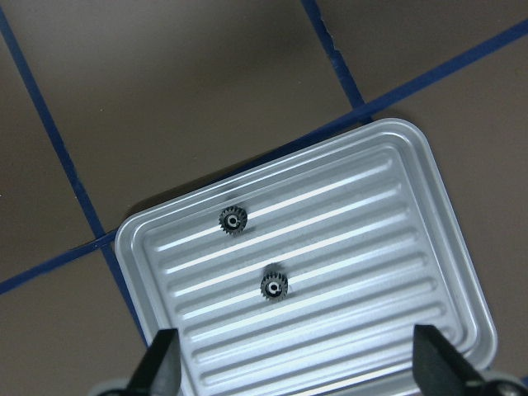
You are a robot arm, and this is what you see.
Q1. Is the robot's tool lined up with the tray at pixel x=396, y=248, allowing 40 mm of error? Return JSON.
A1. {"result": false}

